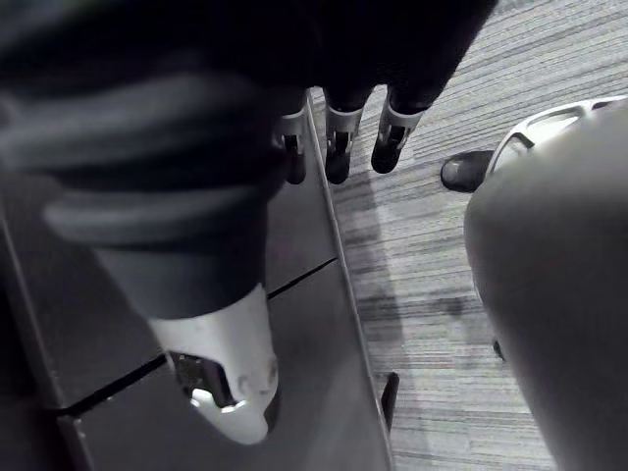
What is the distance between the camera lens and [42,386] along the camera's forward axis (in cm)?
9.7

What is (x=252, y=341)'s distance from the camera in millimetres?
69

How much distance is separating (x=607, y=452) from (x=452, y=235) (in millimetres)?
475

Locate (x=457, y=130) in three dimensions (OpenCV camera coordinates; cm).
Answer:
(27.2, -20.9, 52.6)

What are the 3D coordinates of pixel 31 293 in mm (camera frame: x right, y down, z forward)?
(-94, 16, 99)

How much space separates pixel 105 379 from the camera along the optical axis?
0.115 m

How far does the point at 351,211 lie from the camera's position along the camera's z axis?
0.625m

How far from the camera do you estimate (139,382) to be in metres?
0.127

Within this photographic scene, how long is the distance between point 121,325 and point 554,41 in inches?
26.58

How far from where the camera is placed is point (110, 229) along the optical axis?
0.046 meters

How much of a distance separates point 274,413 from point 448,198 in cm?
55.5

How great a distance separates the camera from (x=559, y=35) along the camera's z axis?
447 mm

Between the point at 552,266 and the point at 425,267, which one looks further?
the point at 425,267

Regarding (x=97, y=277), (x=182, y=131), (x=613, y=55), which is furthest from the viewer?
(x=613, y=55)

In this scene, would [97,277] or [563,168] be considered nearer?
[97,277]

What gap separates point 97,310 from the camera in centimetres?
11.7

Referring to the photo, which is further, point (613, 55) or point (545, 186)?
point (613, 55)

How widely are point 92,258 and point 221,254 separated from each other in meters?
0.096

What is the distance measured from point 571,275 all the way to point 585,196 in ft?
0.122

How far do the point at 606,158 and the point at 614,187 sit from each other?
21 mm

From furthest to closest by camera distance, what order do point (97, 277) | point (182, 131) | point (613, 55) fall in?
point (613, 55) → point (97, 277) → point (182, 131)

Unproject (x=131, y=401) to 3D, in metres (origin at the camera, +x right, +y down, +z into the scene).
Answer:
(-0.073, 0.065, 0.123)

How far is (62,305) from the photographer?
10.6cm
